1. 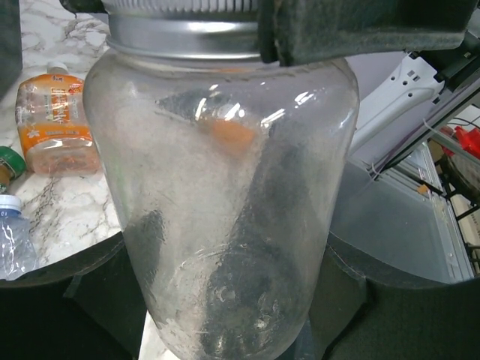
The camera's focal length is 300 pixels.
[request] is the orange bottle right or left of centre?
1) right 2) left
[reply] 2)
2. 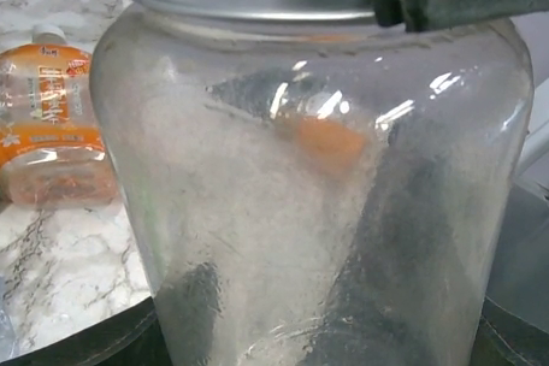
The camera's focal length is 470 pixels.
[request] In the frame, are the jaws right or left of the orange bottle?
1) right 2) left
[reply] 1)
